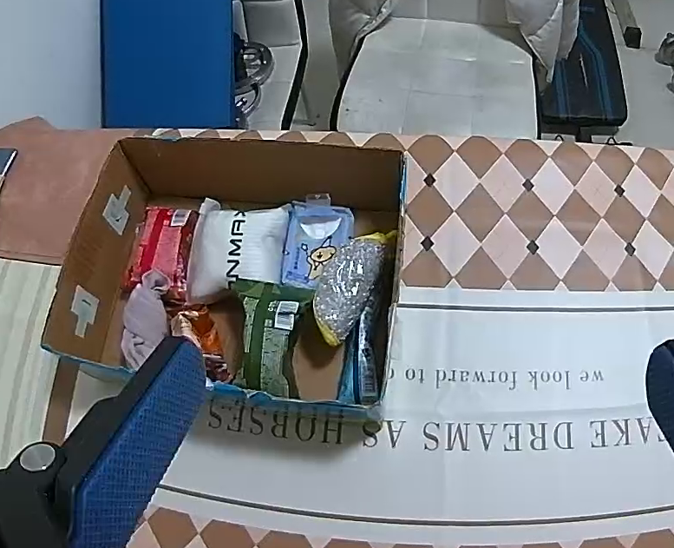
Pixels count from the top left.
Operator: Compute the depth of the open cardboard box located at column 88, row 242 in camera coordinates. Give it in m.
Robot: It's about 0.544 meters away.
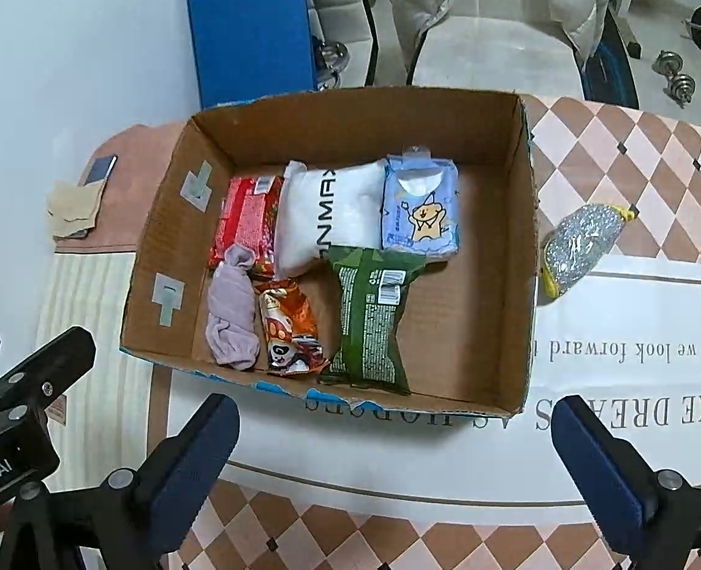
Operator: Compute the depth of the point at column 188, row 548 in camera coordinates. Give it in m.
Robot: It's about 0.341 meters away.
